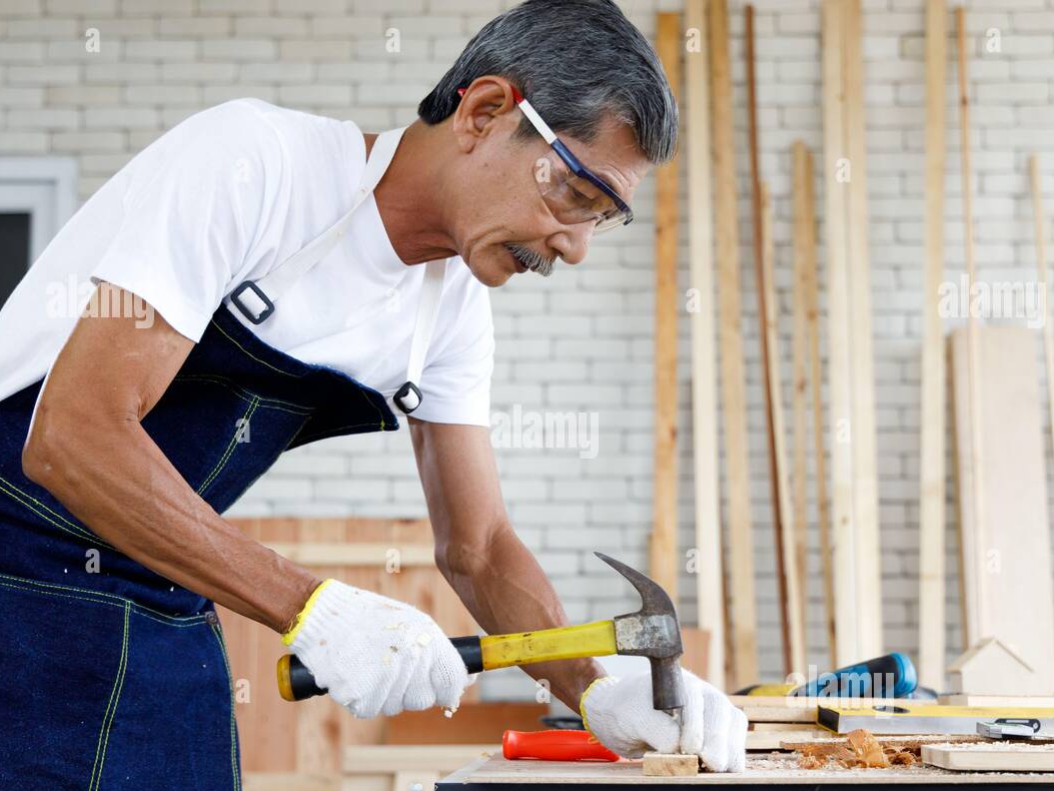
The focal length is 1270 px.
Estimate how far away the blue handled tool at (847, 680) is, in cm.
233.2
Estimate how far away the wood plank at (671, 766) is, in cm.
146.2
